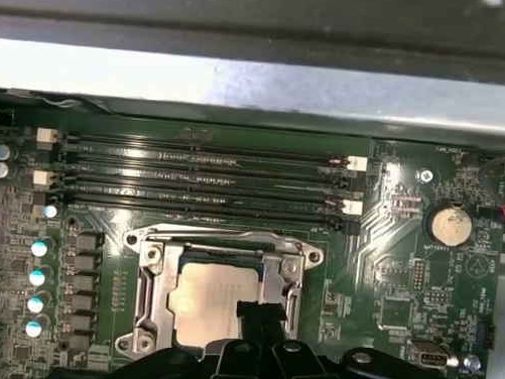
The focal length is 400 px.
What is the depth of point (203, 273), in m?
0.201
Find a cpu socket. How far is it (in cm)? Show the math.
Position in the image: (198, 270)
Opposite edges: (137, 290), (300, 302)
Span in the image = sqrt((300 - 137)^2 + (302 - 290)^2) = 163 px
Physical span: about 8.4 cm
Depth = focal length * physical span / span in the image = 400 * 8.4 / 163 = 20.6 cm
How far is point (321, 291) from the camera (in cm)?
20.9
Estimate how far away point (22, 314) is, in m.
0.211
